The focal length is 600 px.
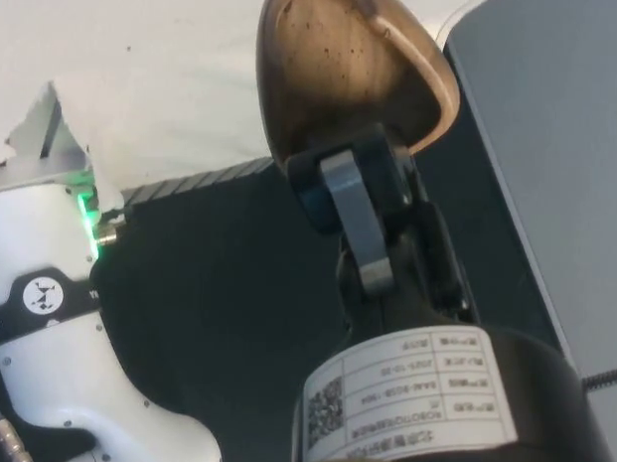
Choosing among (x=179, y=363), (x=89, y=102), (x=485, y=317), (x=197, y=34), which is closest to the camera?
(x=197, y=34)

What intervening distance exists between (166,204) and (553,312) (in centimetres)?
94.9

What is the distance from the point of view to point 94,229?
2.327ft

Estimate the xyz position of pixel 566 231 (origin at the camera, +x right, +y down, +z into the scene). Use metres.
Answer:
(0.567, 0.000, 1.338)

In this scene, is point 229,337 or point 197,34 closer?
point 197,34

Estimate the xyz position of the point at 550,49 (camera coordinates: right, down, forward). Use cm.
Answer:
(49.1, -36.8, 124.1)

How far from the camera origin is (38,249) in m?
0.62

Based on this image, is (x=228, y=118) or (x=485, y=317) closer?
(x=228, y=118)

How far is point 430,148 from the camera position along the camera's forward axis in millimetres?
1366

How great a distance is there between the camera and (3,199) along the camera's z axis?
0.61m

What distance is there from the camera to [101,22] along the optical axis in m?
0.40

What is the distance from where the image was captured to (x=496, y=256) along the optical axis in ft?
4.60

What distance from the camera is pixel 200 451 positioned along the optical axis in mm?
649

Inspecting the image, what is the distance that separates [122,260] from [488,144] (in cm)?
90.2

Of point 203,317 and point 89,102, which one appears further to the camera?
point 203,317

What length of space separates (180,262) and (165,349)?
5.71 inches

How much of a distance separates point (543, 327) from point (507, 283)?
14.5cm

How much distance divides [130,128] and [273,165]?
20.87 inches

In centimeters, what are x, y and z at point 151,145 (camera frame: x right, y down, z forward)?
(-18.2, -9.9, 70.4)

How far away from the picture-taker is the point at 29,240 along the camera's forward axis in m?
0.62

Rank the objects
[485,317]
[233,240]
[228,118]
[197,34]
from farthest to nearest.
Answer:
1. [485,317]
2. [233,240]
3. [228,118]
4. [197,34]

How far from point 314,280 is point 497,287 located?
0.49 meters

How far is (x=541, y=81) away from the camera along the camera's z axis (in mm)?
1280
